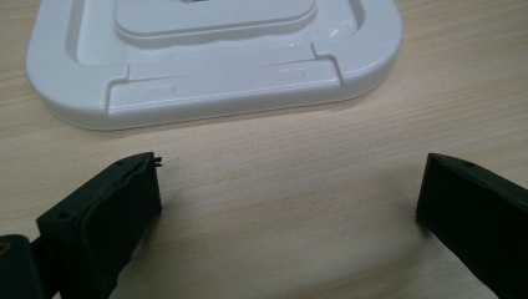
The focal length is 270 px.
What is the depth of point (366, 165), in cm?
10.7
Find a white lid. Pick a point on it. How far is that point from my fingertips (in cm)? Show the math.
Where the fingertips would meet: at (287, 167), depth ≈ 11.4 cm
White lid: at (213, 56), depth ≈ 12.2 cm
Ahead = object depth − fingertip depth = 12.2 − 11.4 = 0.8 cm
Right of the fingertips ≈ -3.3 cm
Down from the fingertips ≈ -5.0 cm
Total distance = √(ahead² + right² + down²) = √(0.8² + (-3.3)² + (-5.0)²) = 6.0 cm
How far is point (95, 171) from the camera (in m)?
0.107
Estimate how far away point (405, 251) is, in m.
0.093
